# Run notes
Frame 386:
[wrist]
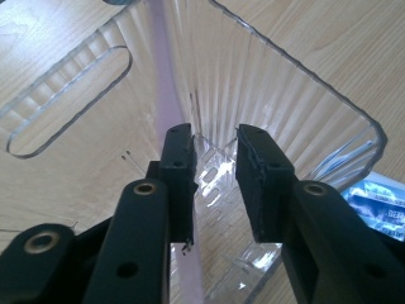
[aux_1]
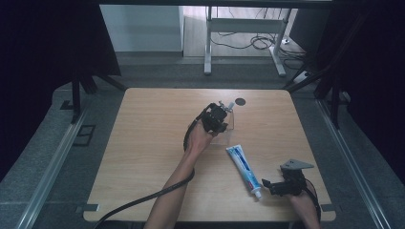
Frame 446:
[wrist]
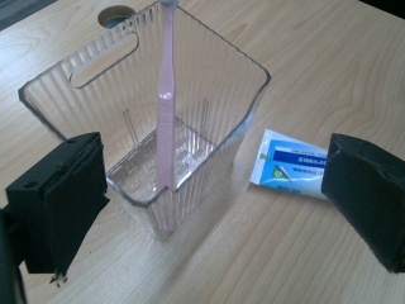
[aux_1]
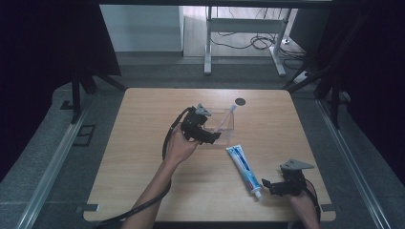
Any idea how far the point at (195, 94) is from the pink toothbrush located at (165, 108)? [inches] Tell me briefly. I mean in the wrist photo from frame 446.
roughly 2.0 inches
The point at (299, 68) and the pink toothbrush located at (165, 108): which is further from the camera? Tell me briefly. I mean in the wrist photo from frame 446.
The more distant is the point at (299, 68).
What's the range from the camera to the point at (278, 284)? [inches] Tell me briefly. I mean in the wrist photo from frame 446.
Roughly 8.1 inches.
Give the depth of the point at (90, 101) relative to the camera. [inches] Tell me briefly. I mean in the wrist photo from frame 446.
It's roughly 7.1 inches from the lens.
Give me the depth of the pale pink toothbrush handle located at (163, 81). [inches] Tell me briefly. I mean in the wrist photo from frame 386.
8.7 inches.
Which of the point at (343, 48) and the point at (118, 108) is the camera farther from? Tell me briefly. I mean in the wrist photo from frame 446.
The point at (343, 48) is deeper.
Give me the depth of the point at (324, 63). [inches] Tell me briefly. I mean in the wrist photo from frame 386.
8.5 inches or so.
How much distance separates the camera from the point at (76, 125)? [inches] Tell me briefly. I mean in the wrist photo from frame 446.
Roughly 7.1 inches from the viewpoint.
